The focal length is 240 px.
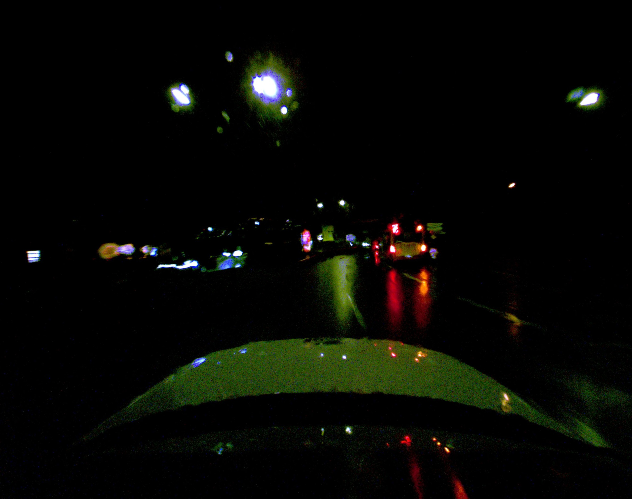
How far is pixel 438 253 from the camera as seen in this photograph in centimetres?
2144

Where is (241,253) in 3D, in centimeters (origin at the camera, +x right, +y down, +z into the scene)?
(-952, 61, 2867)

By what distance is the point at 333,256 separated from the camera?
46065 millimetres

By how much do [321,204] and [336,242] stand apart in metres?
7.82

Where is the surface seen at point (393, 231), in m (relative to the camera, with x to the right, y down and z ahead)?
(5.62, -1.25, 18.18)

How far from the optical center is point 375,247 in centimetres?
5591

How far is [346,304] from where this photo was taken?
6207mm

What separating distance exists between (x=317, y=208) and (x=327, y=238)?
6032 millimetres

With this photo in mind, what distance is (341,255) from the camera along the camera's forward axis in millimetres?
45986

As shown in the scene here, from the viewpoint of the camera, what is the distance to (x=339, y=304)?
20.5ft

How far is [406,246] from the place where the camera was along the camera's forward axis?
59.2 ft

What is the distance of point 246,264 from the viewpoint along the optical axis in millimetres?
19909

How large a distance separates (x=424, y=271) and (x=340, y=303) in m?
13.5

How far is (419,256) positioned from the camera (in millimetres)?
17869

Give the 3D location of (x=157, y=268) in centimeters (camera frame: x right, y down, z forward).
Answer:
(-1343, 164, 1946)
